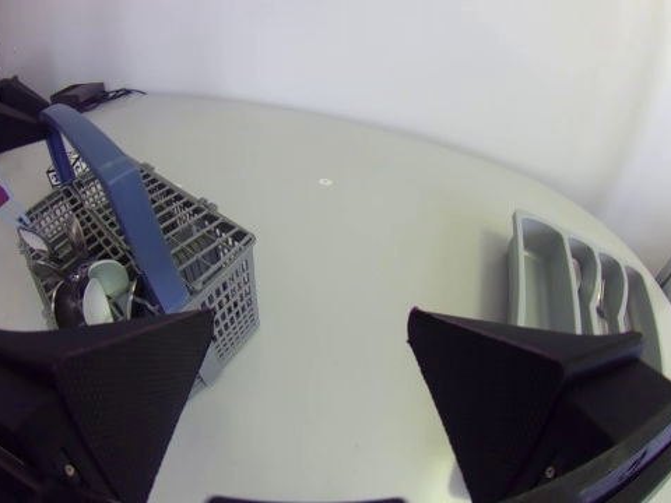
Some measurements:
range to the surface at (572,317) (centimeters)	28
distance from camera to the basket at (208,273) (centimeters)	19
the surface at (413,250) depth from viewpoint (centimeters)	40
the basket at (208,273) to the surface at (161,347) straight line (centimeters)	12
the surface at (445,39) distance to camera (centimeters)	50
